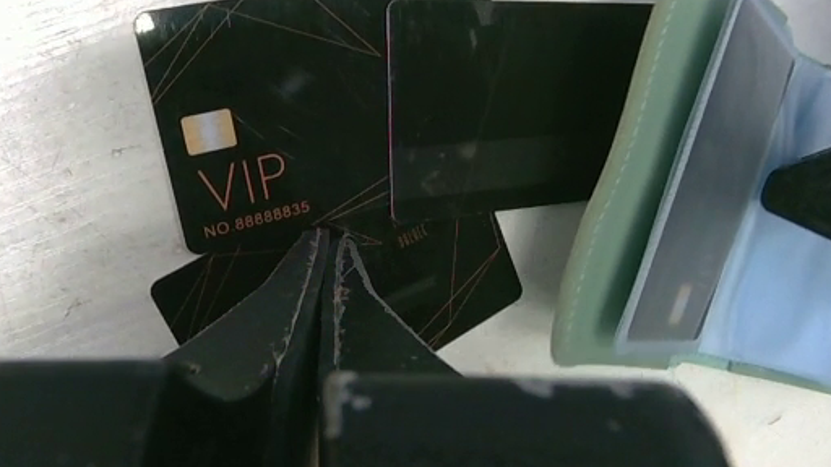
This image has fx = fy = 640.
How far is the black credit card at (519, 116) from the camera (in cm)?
16.6
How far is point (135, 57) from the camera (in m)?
0.133
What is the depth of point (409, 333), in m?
0.091
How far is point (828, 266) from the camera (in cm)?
20.4
